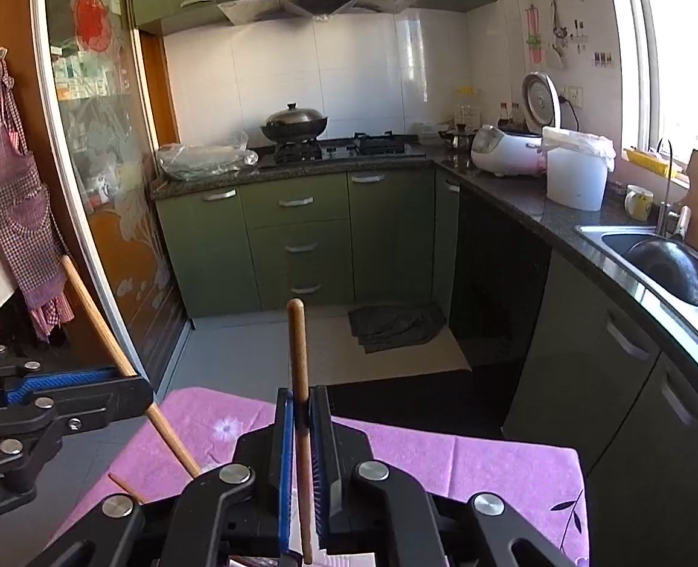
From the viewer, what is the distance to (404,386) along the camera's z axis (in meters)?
1.457

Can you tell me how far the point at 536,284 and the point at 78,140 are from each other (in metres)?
1.467

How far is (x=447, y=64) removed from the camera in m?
1.843

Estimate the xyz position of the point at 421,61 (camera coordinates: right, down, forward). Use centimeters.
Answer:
(45.0, -126.0, 182.4)

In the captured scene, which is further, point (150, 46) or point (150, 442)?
point (150, 46)

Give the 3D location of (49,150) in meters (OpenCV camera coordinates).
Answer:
(-0.886, -0.436, 0.808)

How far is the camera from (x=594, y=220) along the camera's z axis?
866 millimetres

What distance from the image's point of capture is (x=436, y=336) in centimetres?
173.6

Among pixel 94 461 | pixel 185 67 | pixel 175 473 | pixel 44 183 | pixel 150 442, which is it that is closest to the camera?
pixel 175 473

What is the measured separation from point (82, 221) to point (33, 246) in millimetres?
207

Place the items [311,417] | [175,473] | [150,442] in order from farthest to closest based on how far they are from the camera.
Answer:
[150,442] > [175,473] > [311,417]

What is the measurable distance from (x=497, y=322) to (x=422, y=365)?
19.32 inches

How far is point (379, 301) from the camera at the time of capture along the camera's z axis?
1898 mm

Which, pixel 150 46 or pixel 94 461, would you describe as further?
pixel 150 46

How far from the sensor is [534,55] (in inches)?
52.63

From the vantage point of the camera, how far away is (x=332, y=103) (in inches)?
74.34

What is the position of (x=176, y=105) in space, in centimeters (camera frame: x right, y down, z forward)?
(-91.9, -101.8, 175.2)

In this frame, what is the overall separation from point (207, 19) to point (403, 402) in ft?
6.661

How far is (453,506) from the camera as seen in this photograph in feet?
0.236

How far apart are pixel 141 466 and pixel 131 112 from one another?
5.036 feet

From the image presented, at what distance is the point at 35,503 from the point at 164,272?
1.212 meters

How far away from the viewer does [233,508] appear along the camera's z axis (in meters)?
0.068

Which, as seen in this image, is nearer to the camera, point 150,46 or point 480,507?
point 480,507
